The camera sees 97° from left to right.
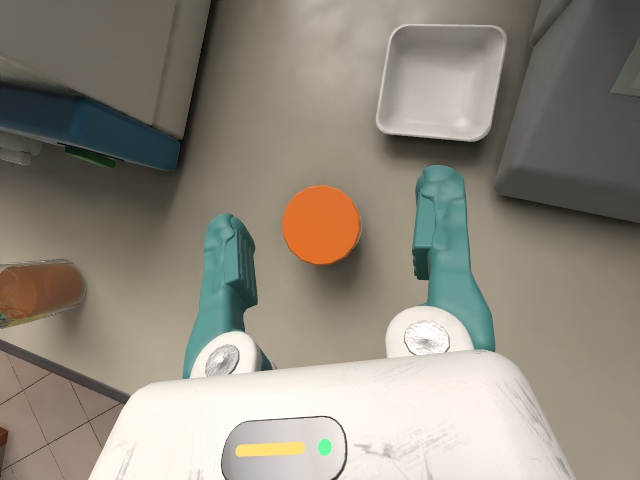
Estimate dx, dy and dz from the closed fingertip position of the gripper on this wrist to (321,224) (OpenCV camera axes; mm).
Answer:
(-2, 2, 70)

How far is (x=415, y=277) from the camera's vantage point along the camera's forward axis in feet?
0.751

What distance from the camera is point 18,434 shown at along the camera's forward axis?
1.525 meters

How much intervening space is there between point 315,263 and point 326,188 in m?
0.051

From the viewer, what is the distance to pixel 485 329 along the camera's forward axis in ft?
0.204

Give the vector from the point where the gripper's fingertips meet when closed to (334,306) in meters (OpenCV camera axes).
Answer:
(0.009, 0.069, 0.121)

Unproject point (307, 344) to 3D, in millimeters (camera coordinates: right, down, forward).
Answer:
(-11, 91, 249)

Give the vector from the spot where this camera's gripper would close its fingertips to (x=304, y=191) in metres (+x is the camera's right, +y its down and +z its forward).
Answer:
(-0.014, -0.021, 0.072)

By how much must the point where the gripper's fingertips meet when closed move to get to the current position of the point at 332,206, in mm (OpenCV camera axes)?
(5, -10, 68)

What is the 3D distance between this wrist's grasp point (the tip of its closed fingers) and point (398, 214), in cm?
12.4

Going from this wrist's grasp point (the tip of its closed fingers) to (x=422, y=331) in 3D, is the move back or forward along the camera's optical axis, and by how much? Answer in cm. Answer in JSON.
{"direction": "back", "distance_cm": 5.9}

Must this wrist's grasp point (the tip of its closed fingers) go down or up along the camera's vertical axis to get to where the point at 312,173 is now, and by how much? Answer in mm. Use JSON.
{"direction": "up", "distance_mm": 45}

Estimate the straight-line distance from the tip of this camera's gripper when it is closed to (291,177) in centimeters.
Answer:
13.5

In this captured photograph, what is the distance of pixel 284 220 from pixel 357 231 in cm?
5.1

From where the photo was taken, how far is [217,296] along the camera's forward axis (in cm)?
9.3

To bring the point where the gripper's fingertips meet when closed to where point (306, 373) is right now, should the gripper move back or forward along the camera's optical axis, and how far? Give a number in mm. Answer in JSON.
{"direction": "back", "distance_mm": 73}

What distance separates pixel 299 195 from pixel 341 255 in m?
0.050

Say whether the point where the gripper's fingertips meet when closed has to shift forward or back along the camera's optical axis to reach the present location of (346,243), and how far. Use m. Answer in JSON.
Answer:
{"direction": "forward", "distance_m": 0.067}

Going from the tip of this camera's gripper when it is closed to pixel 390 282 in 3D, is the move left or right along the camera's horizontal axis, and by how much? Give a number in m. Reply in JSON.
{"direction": "right", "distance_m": 0.055}

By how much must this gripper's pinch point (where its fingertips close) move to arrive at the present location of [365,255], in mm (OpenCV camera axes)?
(35, 25, 114)
